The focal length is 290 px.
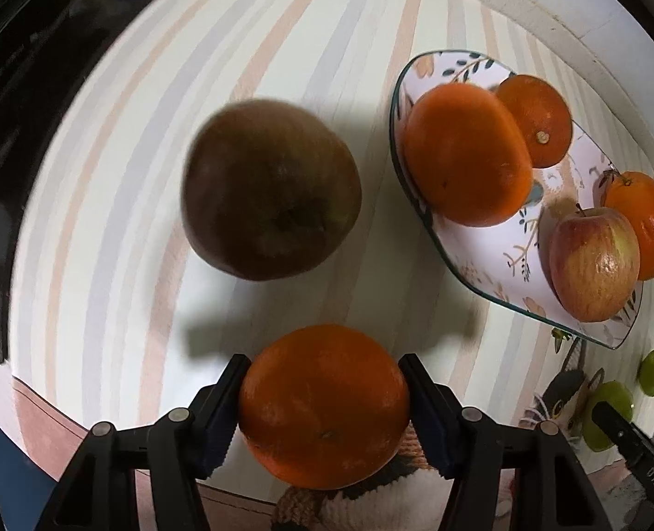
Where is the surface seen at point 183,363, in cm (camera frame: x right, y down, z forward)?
(-7.1, 4.8, 12.1)

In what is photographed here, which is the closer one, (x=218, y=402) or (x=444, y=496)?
(x=218, y=402)

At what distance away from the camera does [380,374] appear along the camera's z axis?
0.087m

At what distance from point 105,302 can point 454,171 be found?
0.572 ft

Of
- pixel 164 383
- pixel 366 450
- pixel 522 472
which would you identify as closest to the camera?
pixel 522 472

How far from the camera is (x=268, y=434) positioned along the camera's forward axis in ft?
0.253

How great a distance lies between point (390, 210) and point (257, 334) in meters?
0.089

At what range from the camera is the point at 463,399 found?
0.135 metres

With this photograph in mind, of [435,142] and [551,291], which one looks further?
[551,291]

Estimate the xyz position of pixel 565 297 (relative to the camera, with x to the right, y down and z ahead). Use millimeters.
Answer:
(135, 15, 118)

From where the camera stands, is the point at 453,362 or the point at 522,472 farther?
the point at 453,362

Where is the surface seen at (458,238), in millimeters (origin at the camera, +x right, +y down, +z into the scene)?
(63, -14, 125)

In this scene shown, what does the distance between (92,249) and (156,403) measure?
9.2cm

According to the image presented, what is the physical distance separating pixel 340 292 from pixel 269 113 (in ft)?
0.280

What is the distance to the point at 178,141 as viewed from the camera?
0.129 m

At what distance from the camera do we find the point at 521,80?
99 mm

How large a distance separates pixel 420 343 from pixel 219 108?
166 mm

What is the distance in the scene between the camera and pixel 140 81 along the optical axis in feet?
0.421

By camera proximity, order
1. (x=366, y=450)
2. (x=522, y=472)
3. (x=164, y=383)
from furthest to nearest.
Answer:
1. (x=164, y=383)
2. (x=366, y=450)
3. (x=522, y=472)

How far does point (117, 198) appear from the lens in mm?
123

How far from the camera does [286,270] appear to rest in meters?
0.092

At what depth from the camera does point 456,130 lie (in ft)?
0.275

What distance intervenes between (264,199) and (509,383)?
173mm
